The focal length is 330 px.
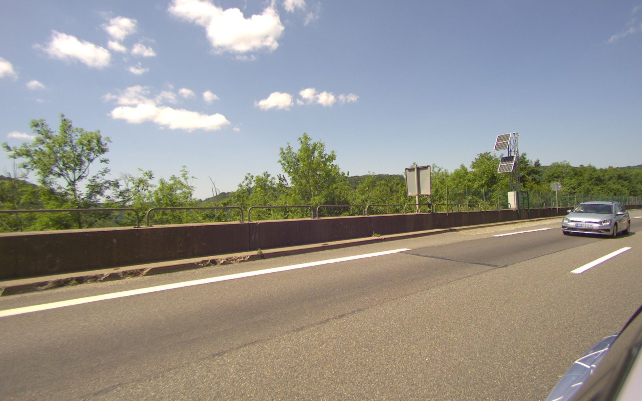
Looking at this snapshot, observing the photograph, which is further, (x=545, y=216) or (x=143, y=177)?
(x=545, y=216)

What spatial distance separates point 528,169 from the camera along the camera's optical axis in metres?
52.4

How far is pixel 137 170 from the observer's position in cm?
1827

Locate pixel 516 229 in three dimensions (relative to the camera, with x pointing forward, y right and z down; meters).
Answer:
(15.78, 9.16, 1.32)

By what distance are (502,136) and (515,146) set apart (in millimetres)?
1170

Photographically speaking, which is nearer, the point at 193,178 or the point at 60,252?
the point at 60,252

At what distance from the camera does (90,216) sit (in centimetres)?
1809

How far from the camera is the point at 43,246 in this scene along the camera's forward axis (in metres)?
5.83

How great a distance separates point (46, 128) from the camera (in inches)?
676

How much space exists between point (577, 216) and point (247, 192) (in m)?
21.3

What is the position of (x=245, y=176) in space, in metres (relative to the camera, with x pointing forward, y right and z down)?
(26.95, -6.08, -1.90)

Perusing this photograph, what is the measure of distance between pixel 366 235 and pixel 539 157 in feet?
167

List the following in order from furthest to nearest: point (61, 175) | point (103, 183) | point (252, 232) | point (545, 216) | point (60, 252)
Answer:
point (545, 216), point (103, 183), point (61, 175), point (252, 232), point (60, 252)

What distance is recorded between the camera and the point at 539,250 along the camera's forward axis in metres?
9.93

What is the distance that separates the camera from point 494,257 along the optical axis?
8.64 meters

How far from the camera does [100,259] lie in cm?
640

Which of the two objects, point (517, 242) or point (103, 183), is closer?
point (517, 242)

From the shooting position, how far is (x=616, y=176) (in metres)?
61.4

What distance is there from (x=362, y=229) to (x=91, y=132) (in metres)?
16.1

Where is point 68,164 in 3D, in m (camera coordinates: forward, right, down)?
(18.22, -13.89, -1.91)

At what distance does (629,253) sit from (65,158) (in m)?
22.1

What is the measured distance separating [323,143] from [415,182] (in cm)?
564

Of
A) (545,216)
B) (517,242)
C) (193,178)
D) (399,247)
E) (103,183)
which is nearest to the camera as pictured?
(399,247)
